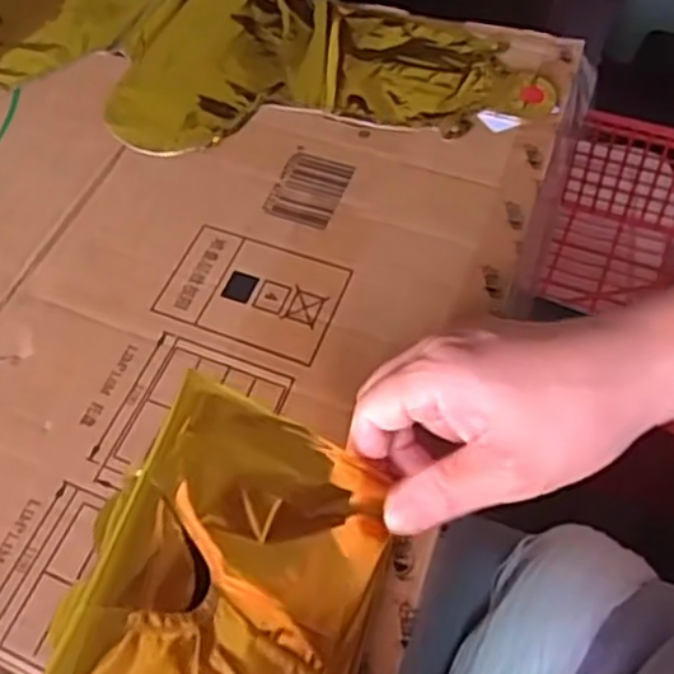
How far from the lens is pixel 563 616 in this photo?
52.5cm

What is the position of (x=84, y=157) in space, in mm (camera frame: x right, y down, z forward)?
(-159, -113, 489)

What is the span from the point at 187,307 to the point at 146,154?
0.122 m

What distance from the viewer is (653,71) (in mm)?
1930

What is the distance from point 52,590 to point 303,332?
6.61 inches

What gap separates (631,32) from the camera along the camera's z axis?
184.9 cm

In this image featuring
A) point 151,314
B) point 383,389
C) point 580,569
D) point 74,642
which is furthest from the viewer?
point 580,569

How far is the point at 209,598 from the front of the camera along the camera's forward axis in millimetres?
301

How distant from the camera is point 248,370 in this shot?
0.409 metres

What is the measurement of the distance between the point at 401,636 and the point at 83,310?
22.1cm

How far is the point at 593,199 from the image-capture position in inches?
39.58

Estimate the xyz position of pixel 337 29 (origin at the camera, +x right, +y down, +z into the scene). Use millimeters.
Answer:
(0, -223, 572)

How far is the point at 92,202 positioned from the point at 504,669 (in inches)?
14.33

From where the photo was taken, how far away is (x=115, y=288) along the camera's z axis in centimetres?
43.3

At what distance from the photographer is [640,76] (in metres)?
1.944

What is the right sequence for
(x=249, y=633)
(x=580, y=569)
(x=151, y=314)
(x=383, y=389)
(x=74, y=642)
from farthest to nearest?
(x=580, y=569) → (x=151, y=314) → (x=383, y=389) → (x=249, y=633) → (x=74, y=642)

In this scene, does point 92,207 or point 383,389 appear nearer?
point 383,389

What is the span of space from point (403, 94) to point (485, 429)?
0.896ft

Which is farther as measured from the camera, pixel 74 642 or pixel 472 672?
pixel 472 672

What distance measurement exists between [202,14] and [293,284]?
0.811 ft

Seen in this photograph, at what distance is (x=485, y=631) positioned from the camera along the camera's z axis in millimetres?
530

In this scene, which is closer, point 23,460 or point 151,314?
point 23,460

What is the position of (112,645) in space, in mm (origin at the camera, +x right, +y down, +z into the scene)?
(-74, 99, 272)
